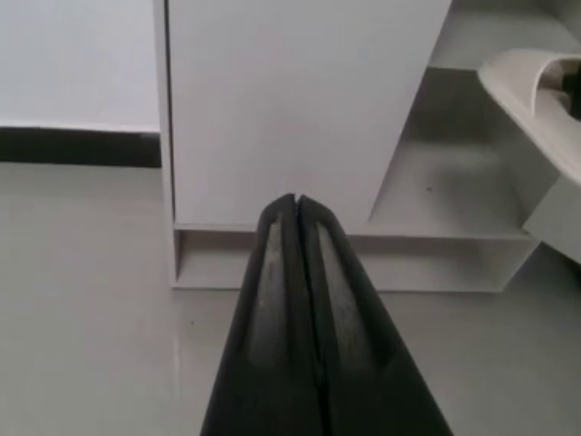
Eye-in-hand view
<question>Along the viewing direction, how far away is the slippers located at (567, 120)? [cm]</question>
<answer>43.6</answer>
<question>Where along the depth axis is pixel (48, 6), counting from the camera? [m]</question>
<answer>0.699</answer>
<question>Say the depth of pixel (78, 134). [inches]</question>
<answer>32.7</answer>
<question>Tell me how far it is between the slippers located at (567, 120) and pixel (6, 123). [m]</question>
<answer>0.811</answer>
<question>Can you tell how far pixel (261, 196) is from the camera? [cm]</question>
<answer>62.7</answer>
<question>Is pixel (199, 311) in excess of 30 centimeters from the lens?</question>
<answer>yes</answer>
